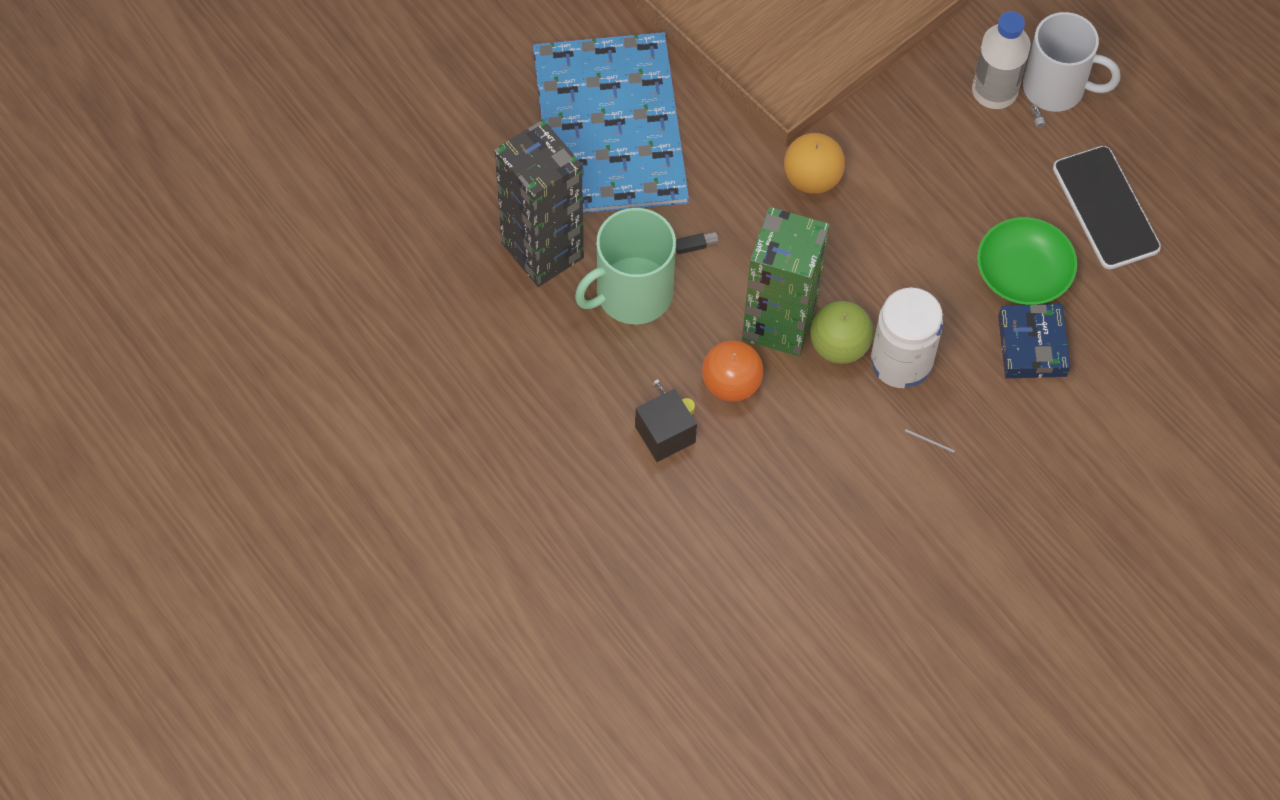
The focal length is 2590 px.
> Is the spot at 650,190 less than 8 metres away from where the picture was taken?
yes
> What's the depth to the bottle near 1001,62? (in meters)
3.06
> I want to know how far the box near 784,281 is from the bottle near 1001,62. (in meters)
0.43
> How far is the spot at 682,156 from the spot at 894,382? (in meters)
0.39
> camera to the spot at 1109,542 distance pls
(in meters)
2.90
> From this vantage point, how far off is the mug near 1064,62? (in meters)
3.17
